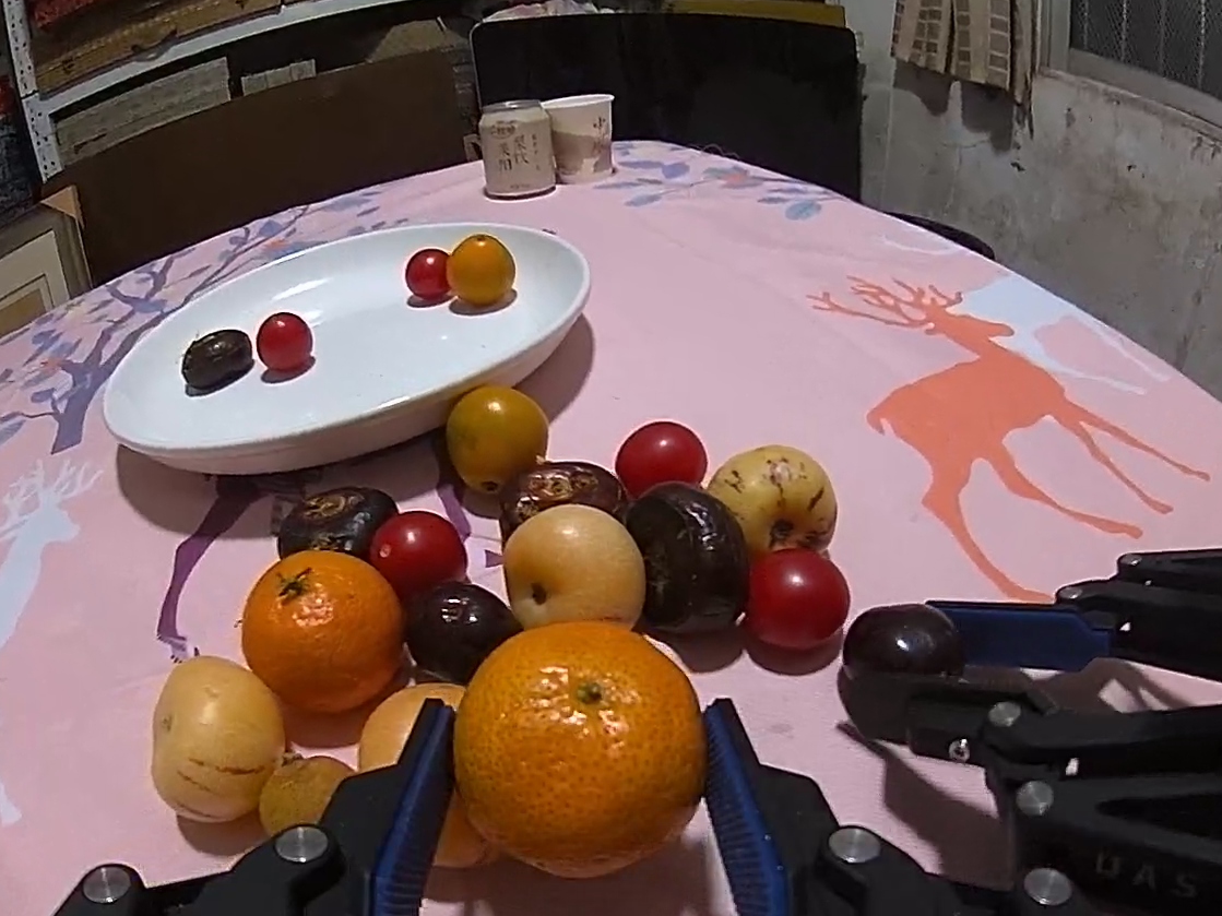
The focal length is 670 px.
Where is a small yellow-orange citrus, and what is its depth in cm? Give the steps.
Pixel: (496, 437)
Opposite edges: (451, 463), (539, 405)
Size in the image = sqrt((539 - 451)^2 + (463 - 405)^2) = 105 px
Actual size: about 3.7 cm
Depth = focal length * actual size / size in the image = 670 * 3.7 / 105 = 23.6 cm
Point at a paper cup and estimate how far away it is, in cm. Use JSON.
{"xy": [582, 135], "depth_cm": 54.4}
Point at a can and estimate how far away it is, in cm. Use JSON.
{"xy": [517, 151], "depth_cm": 52.4}
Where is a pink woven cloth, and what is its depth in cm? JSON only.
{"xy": [750, 324], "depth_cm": 33.2}
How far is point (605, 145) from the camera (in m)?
0.563
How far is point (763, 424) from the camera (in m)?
0.267
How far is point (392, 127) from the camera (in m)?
1.150
